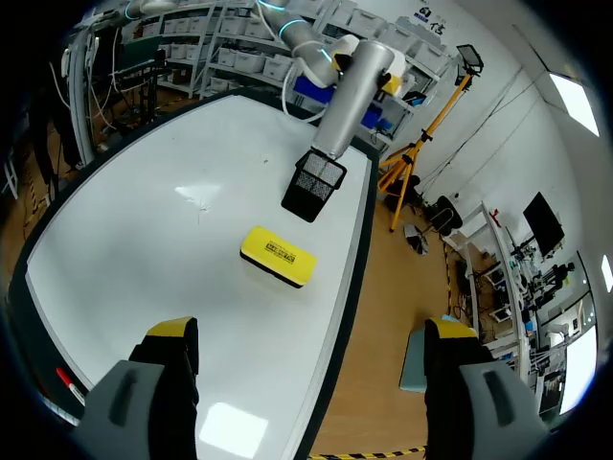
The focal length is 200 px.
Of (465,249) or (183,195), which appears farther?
(465,249)

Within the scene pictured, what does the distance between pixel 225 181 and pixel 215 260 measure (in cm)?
16.7

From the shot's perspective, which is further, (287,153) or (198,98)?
(198,98)

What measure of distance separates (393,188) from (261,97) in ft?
5.258

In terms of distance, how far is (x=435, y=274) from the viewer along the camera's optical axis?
5.725 ft

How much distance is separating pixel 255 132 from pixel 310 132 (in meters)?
0.199

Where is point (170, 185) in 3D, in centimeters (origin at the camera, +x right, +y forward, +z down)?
(-26.3, 30.1, -9.1)

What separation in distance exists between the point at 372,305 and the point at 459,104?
91.34 inches

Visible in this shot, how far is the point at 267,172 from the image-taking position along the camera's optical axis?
416mm

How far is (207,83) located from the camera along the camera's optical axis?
1.782m

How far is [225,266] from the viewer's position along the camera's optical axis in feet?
0.890

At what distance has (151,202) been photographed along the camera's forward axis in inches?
10.55

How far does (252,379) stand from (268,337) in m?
0.064

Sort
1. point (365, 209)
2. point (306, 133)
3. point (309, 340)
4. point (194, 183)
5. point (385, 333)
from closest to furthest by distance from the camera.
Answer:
point (309, 340), point (194, 183), point (365, 209), point (306, 133), point (385, 333)

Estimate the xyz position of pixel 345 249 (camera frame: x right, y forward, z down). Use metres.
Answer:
(0.064, 0.379, 0.029)

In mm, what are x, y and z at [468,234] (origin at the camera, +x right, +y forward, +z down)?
(2598, 2591, -3)

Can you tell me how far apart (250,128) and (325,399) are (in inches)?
24.52

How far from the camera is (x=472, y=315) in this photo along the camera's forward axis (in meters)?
1.610

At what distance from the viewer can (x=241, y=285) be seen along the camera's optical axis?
10.50 inches

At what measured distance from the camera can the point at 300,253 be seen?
30.2 centimetres

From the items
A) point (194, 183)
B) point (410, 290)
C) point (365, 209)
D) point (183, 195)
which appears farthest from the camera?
point (410, 290)

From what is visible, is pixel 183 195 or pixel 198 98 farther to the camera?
pixel 198 98

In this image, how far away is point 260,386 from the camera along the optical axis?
0.643 feet
